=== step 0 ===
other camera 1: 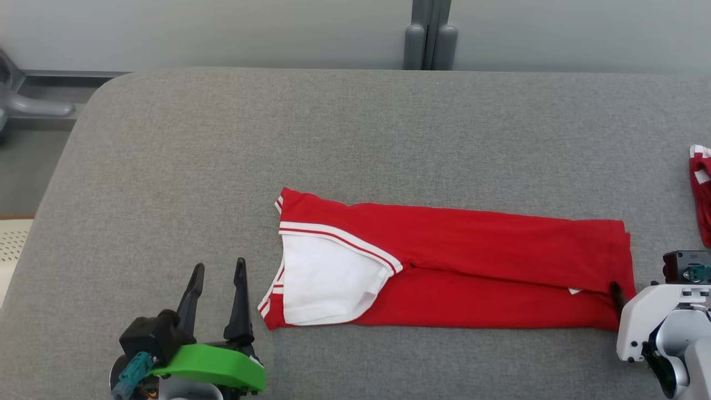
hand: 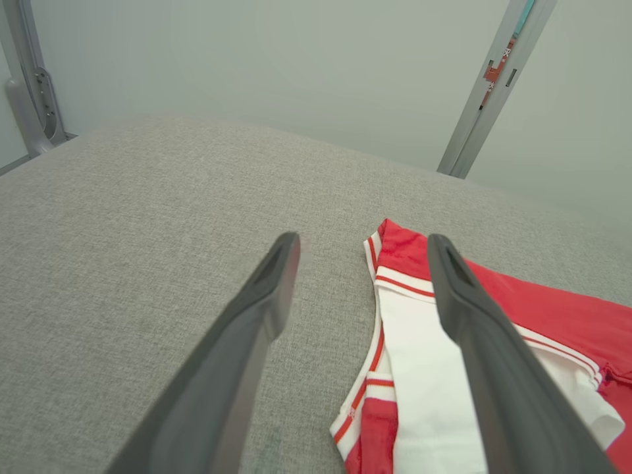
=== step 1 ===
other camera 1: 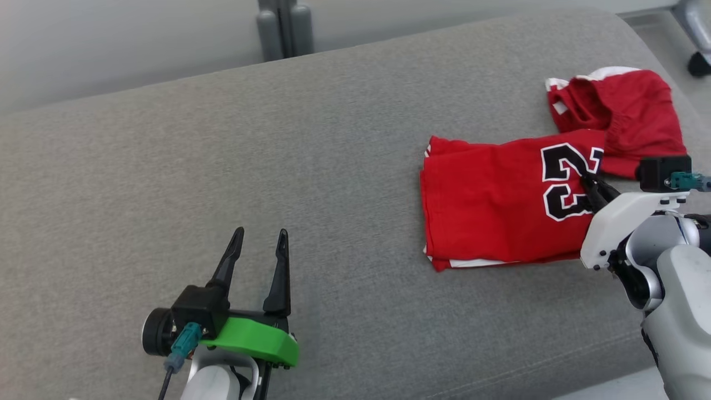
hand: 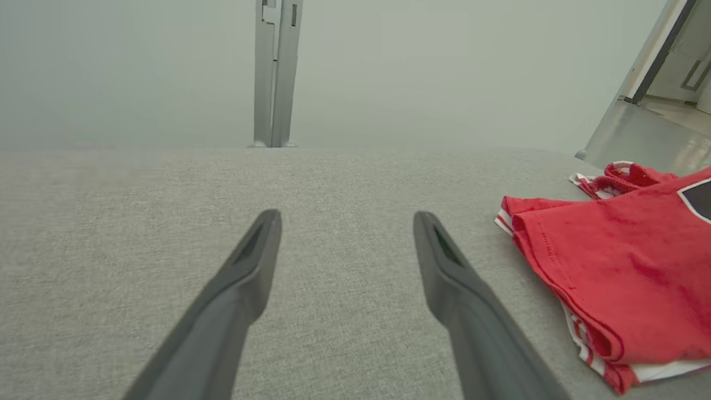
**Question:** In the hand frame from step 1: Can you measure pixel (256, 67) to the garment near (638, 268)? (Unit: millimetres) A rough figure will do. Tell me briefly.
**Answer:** A straight line from pixel (256, 67) to the garment near (638, 268) would be 616 mm long.

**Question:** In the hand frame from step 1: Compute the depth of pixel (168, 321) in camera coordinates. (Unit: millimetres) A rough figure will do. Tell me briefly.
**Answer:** Along the camera's viewing axis, pixel (168, 321) is 178 mm out.

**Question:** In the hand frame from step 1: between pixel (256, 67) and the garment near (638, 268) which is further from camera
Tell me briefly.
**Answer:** From the camera's viewpoint, the farther of pixel (256, 67) and the garment near (638, 268) is pixel (256, 67).

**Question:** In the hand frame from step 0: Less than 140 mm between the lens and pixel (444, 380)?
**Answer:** no

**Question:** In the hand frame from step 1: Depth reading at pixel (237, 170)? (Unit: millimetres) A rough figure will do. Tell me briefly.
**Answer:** From where the picture was taken, pixel (237, 170) is about 333 mm away.

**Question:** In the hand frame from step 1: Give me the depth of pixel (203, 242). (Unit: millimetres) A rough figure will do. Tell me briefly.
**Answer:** Pixel (203, 242) appears at a camera distance of 232 mm.

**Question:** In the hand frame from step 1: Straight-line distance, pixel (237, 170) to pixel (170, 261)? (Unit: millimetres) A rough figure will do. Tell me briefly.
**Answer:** The distance separating pixel (237, 170) and pixel (170, 261) is roughly 140 mm.

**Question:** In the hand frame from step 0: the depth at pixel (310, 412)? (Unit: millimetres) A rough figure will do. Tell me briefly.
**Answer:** Along the camera's viewing axis, pixel (310, 412) is 180 mm out.

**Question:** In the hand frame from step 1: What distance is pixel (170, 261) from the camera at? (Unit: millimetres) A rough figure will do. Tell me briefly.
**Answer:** Pixel (170, 261) sits 212 mm from the camera.

